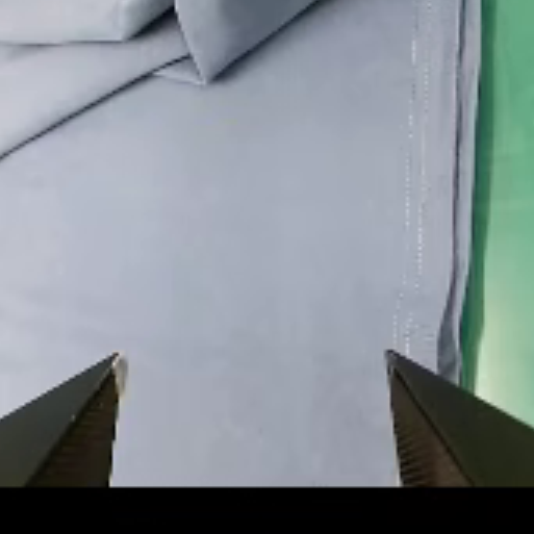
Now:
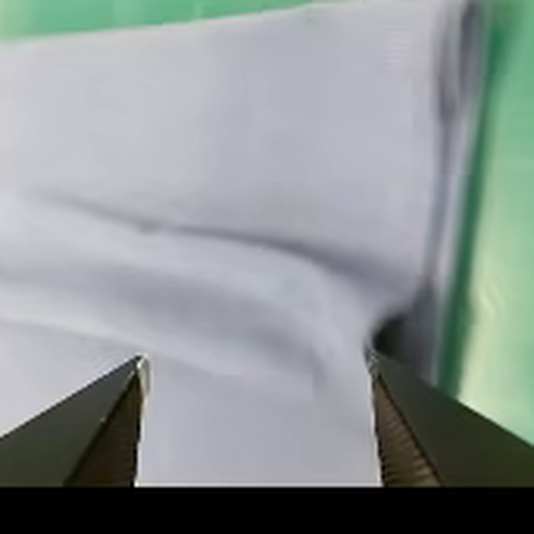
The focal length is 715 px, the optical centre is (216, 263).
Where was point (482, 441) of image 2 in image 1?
on the gripper
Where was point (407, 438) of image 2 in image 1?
on the gripper
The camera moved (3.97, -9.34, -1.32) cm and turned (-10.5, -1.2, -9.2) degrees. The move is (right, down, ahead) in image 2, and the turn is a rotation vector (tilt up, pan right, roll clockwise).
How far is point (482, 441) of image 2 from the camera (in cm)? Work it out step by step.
Same point in image 1: it moves with the camera, so can't triangulate
Depth by eye ~ 12.2 cm
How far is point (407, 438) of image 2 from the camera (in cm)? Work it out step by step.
Same point in image 1: it moves with the camera, so can't triangulate
Depth by eye ~ 14.4 cm
